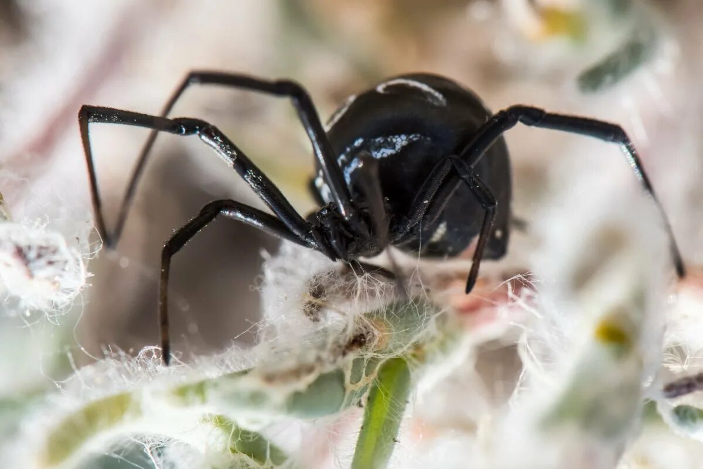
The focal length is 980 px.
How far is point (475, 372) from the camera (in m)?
0.040
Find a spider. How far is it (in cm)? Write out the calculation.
Pixel: (369, 172)
Endpoints: (91, 176), (639, 168)
Span in the image = sqrt((639 - 91)^2 + (176 - 168)^2) = 548 px
True span ≈ 2.3 cm
Depth = focal length * true span / span in the image = 980 * 2.3 / 548 = 4.1 cm
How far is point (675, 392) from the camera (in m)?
0.035
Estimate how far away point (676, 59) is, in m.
0.045
